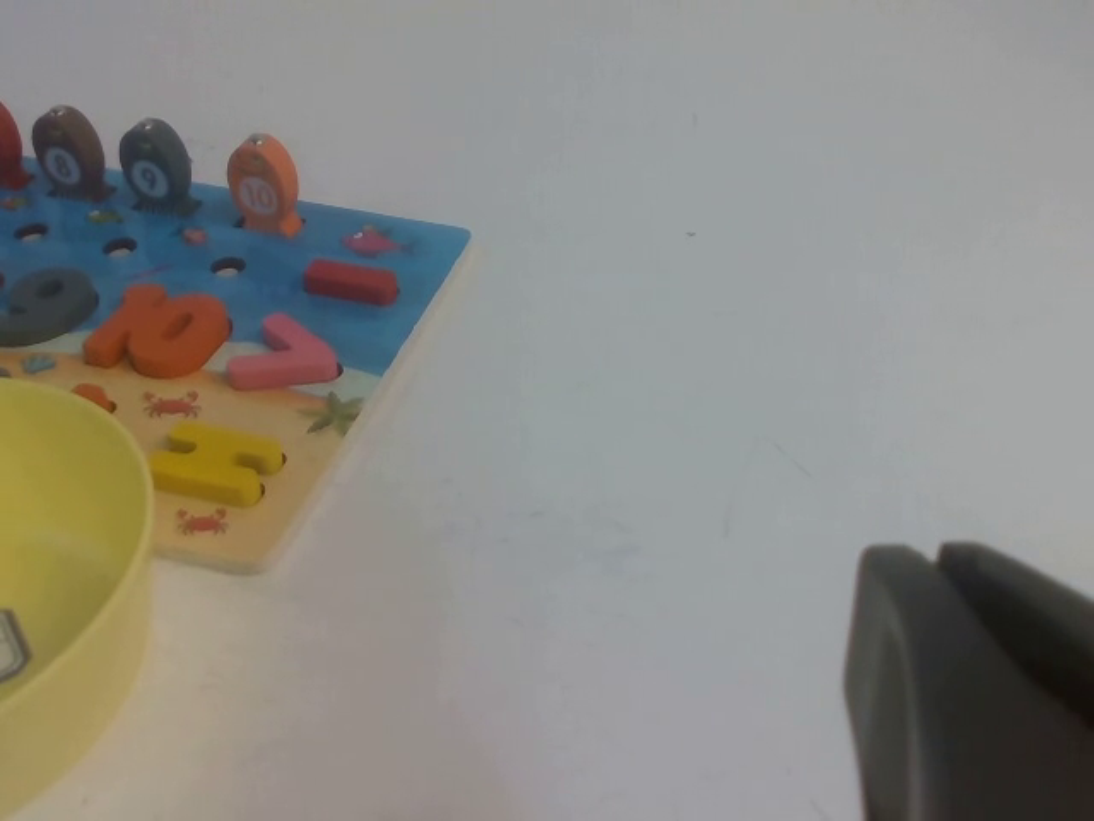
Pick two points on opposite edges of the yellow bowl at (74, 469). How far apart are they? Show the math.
Physical span ≈ 8.9 cm
Opposite edges: (76, 395), (76, 760)
Span in the image = 760 - 395 = 365 px
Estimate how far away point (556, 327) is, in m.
0.371
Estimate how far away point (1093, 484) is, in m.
0.309
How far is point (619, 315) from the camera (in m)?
0.376
